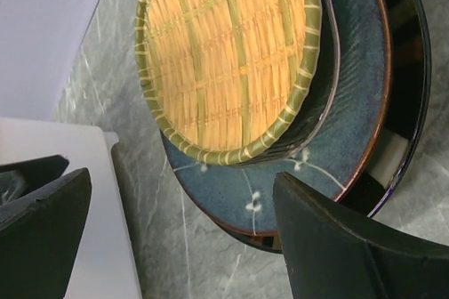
Q: Give the horizontal offset in the image from the fingertips to the dark teal plate located at (233,195). In centimetres, please.
A: 3.6 right
Q: Please report the distance between the lens and the dark teal plate located at (233,195). In centimetres, please. Just the number.
A: 26.2
